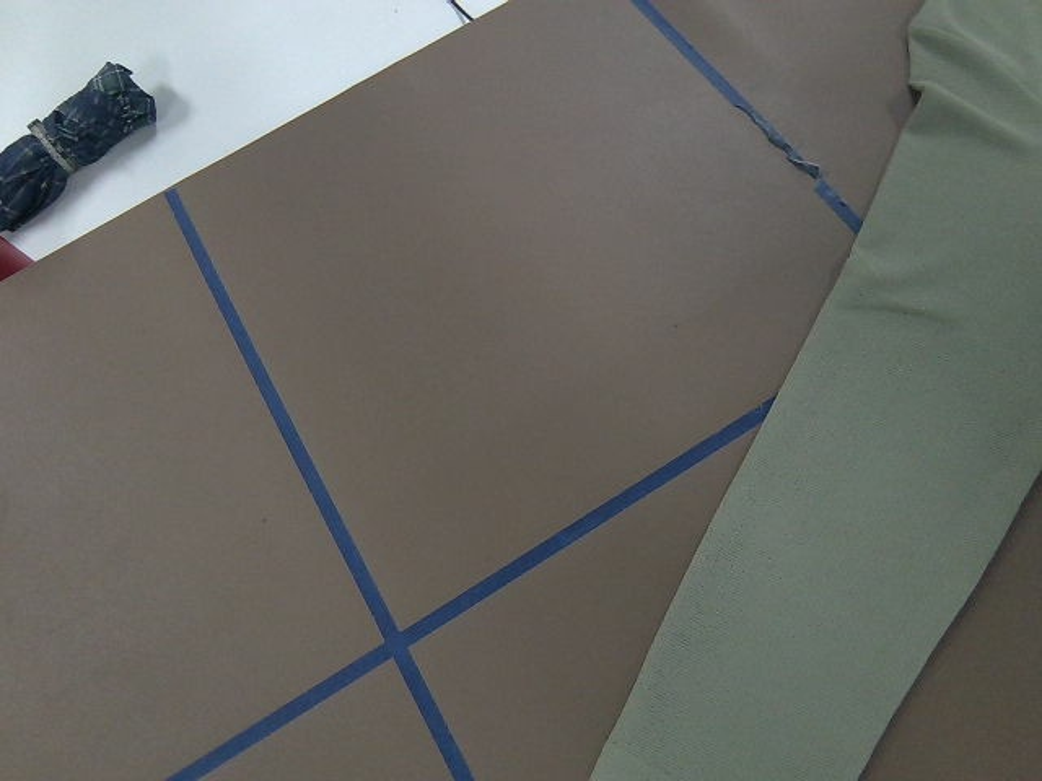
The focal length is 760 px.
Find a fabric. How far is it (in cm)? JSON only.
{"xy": [888, 472], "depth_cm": 45.4}
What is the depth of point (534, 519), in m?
0.47
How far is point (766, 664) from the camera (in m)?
0.42
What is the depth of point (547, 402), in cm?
49.6
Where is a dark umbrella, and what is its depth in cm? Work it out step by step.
Location: (109, 106)
Edge pixels: (42, 120), (78, 166)
Apparent size = sqrt((78 - 42)**2 + (166 - 120)**2) = 58 px
True size ~ 5.5 cm
Depth = focal length * true size / apparent size = 760 * 5.5 / 58 = 72.1 cm
